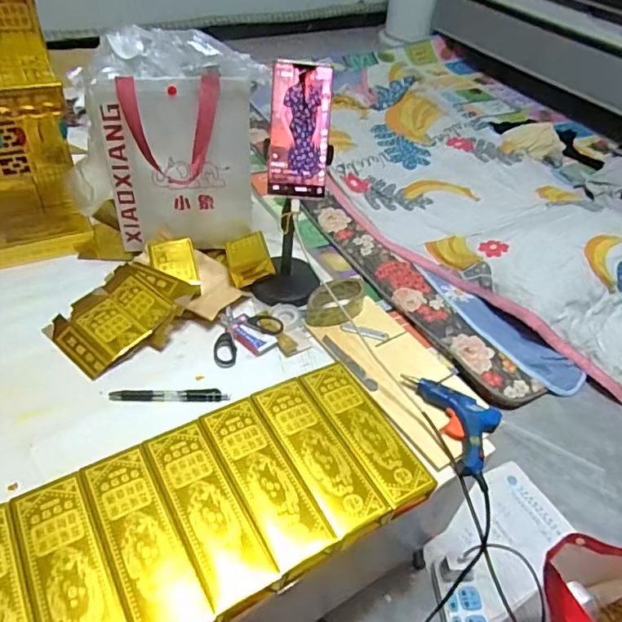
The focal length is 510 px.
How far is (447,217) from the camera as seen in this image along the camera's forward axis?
59.32 inches

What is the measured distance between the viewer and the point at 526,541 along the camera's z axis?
3.064 feet

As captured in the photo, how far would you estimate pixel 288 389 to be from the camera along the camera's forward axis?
2.048 feet

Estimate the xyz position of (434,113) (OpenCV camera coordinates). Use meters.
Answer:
(0.470, -0.750, 1.952)

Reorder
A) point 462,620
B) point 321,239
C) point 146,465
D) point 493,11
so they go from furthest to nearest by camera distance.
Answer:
point 493,11
point 321,239
point 462,620
point 146,465

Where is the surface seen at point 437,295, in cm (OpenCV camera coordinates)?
(32.1, -4.1, 130.9)

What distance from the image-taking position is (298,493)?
1.740 ft

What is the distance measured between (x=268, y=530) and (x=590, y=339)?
0.963 meters

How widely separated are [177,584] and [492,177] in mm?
1589

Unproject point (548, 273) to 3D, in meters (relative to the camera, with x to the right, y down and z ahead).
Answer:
(0.570, -0.089, 1.230)

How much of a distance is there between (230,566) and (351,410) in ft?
0.716

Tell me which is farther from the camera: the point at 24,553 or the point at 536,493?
the point at 536,493

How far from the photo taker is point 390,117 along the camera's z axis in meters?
1.939

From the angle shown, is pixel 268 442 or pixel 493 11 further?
pixel 493 11

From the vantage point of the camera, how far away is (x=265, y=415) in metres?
0.593

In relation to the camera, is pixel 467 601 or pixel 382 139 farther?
pixel 382 139

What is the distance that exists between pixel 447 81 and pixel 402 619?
2.343 meters

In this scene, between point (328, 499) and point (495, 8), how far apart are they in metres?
2.409

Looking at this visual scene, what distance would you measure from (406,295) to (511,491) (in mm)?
516

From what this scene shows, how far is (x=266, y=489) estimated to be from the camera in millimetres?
531

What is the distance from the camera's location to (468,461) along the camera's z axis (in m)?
0.591

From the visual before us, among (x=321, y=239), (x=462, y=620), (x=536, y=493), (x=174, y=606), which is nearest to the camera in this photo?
(x=174, y=606)

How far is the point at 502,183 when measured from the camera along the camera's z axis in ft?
5.493
